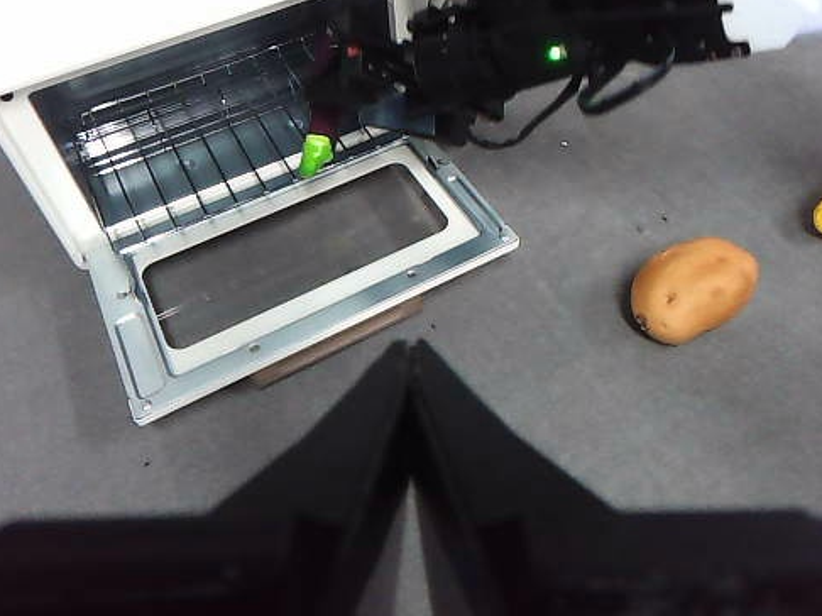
Prompt: If I poke the potato on its left side, will it slide toward the centre of the photo?
Response: No

Prompt: If pixel rows were numbered from the bottom of the photo upward, which of the green cap @ 318,146 or the potato would sit on a lower-numbered row?
Response: The potato

Prompt: If the items were listed from top to bottom as they appear in the image, would the green cap @ 318,146 come before the potato?
Response: Yes

Prompt: Does hugging the right side of the frame give more or less clearance from the potato than hugging the left side?
Response: Less

